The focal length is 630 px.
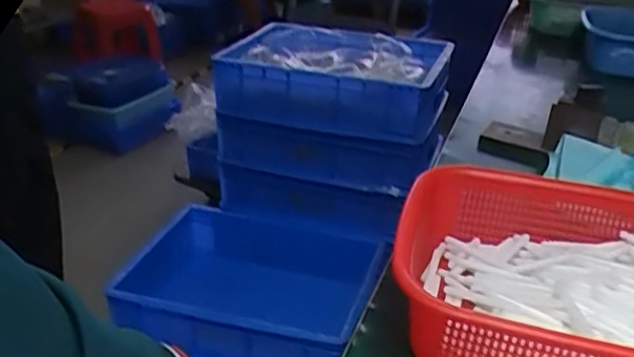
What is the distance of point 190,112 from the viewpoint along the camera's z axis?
6.121ft

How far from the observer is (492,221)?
0.540 meters

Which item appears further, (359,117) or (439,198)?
(359,117)

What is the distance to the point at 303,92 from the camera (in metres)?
1.123

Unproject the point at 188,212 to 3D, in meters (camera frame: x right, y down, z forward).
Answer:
(-0.253, 0.067, 1.239)

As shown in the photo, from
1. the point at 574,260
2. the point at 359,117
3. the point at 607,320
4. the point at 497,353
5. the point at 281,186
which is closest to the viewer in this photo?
the point at 497,353

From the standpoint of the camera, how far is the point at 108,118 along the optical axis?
2.248 metres

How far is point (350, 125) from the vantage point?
1.090 meters

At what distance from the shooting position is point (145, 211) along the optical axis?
2.059 m

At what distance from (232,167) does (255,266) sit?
0.662 feet

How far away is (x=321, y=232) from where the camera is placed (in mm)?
1213

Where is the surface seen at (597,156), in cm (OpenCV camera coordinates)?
(31.0, -2.4, 69.7)

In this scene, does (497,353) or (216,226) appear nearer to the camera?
(497,353)

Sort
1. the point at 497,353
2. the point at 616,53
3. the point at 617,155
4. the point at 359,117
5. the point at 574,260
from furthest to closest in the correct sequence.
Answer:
1. the point at 359,117
2. the point at 616,53
3. the point at 617,155
4. the point at 574,260
5. the point at 497,353

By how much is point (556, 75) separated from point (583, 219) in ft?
1.988

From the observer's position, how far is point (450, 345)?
408 mm

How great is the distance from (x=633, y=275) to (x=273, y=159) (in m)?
0.776

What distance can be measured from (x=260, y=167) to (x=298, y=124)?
12.5 centimetres

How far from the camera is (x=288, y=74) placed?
1.125m

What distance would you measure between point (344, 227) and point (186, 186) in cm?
86.2

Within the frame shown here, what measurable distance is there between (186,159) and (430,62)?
37.04 inches

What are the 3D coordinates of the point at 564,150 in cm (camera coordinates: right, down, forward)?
(27.5, -3.1, 70.3)
